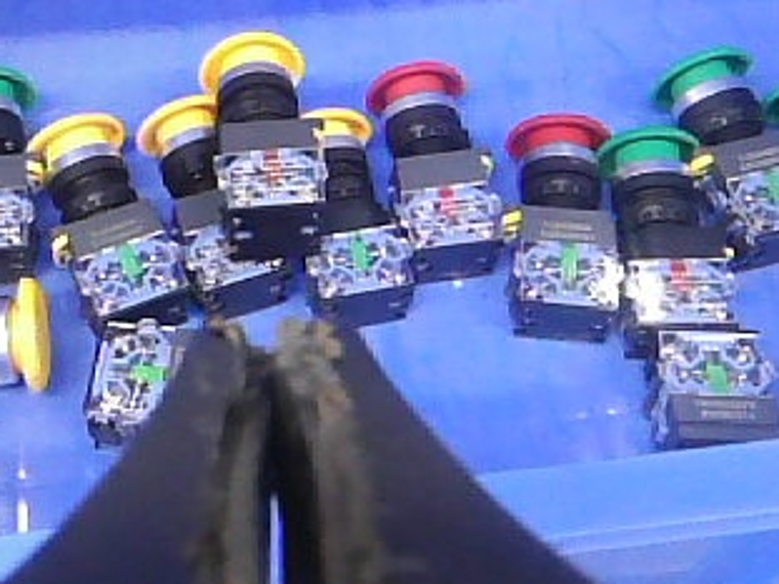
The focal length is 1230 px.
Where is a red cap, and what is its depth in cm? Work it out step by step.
Location: (552, 129)
Endpoints: (506, 140), (605, 127)
Size in the image = sqrt((605 - 506)**2 + (140 - 127)**2) = 100 px
Physical size ~ 3.5 cm
Depth = focal length * physical size / size in the image = 1230 * 3.5 / 100 = 43.0 cm
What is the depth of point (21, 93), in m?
0.460
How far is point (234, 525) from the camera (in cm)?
8.2
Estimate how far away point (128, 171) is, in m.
0.443
